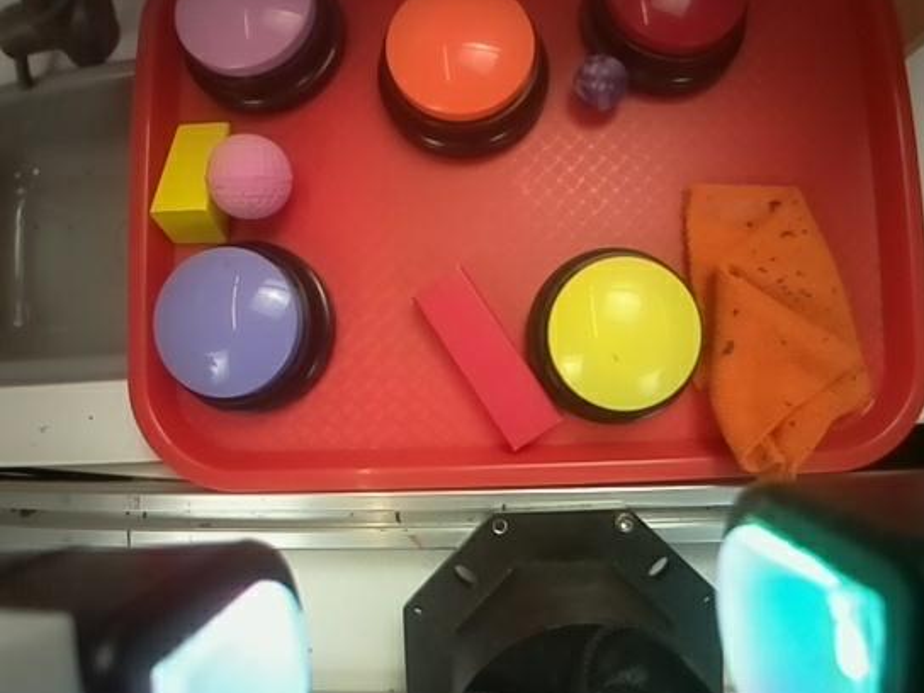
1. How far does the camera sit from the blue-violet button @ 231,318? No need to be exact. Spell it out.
twenty-five centimetres
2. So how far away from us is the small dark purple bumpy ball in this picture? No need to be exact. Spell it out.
twenty-seven centimetres
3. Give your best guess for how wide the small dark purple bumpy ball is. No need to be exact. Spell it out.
three centimetres
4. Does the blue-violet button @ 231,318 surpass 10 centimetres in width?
no
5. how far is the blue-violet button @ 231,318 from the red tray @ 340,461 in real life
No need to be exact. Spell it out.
nine centimetres
